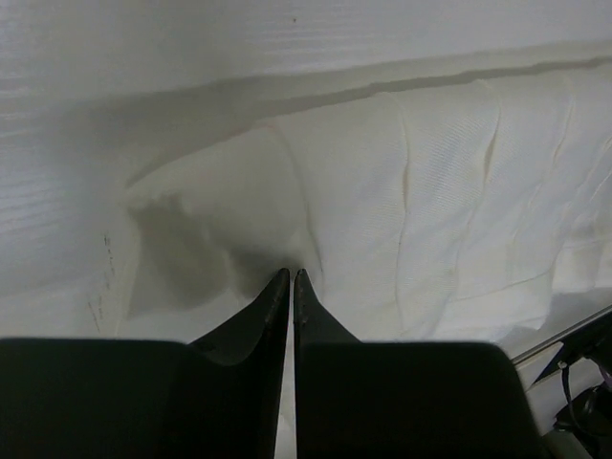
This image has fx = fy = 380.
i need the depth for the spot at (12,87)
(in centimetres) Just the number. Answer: 9.0
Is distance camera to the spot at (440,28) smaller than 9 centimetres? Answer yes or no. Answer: no
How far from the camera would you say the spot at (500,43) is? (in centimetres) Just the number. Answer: 15.6
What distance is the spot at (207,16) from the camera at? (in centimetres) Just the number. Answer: 10.1
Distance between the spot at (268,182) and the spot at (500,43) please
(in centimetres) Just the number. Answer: 11.6
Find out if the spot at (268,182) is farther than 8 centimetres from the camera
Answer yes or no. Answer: yes
